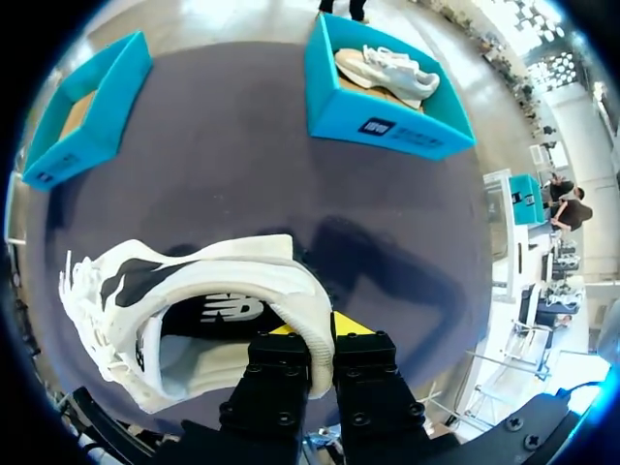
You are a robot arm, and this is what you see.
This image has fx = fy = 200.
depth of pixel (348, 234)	36.9 centimetres
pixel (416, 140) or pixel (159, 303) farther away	pixel (416, 140)
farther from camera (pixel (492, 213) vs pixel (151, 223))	pixel (492, 213)
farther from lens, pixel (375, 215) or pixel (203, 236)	pixel (375, 215)
